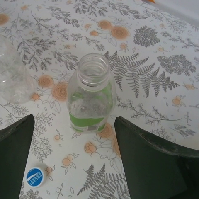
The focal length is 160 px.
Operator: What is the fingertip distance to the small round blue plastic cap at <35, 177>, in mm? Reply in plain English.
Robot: Distance from the claw tips to the small round blue plastic cap at <35, 177> is estimated at 146 mm.
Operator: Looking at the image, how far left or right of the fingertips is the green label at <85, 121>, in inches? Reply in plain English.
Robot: In the left-right direction, the green label at <85, 121> is displaced from the claw by 0.5 in right.
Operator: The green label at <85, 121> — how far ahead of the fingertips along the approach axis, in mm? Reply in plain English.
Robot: Along where the gripper points, the separation between its tips and the green label at <85, 121> is 28 mm.
